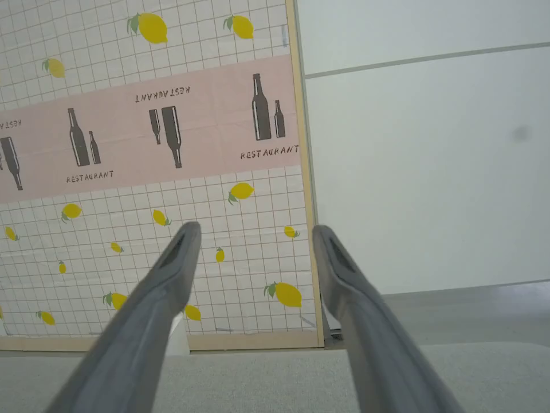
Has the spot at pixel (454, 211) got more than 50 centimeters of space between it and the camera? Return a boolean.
True
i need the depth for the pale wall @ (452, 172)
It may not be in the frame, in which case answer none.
About 100.0 centimeters
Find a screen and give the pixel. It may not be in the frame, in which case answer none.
(108, 144)
